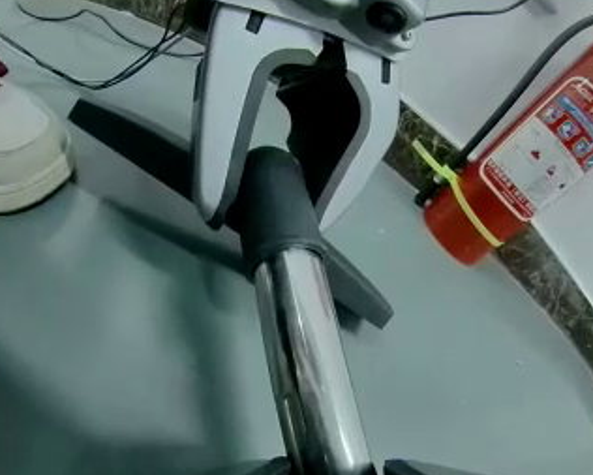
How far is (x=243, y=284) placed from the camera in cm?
21.8

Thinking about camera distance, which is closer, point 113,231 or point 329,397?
point 329,397

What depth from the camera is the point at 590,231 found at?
1.302 feet

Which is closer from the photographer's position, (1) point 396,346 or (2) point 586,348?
(1) point 396,346

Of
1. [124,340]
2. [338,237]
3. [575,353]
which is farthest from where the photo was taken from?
[575,353]

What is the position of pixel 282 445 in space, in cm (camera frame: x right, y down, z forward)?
(-1.3, 12.7, 14.6)

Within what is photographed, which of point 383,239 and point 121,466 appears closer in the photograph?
point 121,466

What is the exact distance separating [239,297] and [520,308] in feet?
1.748

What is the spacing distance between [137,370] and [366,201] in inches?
13.29

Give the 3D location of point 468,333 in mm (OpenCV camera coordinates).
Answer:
(219, 113, 306)

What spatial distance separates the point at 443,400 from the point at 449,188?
327 mm

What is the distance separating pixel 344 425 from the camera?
90 millimetres

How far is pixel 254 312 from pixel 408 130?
0.430 metres

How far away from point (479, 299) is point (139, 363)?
0.436 m

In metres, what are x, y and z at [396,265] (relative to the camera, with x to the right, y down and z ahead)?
(0.120, 0.030, 0.328)

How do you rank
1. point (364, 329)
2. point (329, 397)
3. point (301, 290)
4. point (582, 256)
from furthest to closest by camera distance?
point (582, 256) → point (364, 329) → point (301, 290) → point (329, 397)

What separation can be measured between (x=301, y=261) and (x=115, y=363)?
126mm

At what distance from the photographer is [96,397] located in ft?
0.417

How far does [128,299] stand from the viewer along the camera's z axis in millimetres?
174

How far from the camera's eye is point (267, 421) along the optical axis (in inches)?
6.06

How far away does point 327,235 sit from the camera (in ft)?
1.008

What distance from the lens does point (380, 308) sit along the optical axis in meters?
0.211

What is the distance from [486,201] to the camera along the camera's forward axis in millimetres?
366
